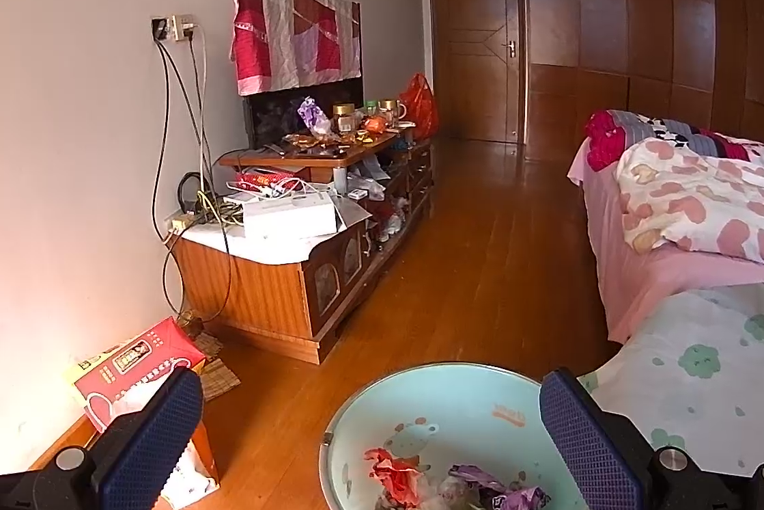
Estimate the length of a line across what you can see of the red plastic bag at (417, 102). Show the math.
Real size ≈ 30.5 cm
Edge pixels: (410, 80), (430, 137)
Size in the image = √((430 − 410)² + (137 − 80)²) = 60 px
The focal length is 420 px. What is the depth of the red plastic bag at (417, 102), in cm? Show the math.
Depth = focal length × real size ÷ size in the image = 420 × 30.5 ÷ 60 = 213.5 cm
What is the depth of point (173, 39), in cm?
107.5
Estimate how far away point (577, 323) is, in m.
1.361
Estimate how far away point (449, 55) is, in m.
3.642
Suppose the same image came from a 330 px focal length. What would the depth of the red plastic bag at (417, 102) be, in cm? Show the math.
Depth = focal length × real size ÷ size in the image = 330 × 30.5 ÷ 60 = 167.8 cm
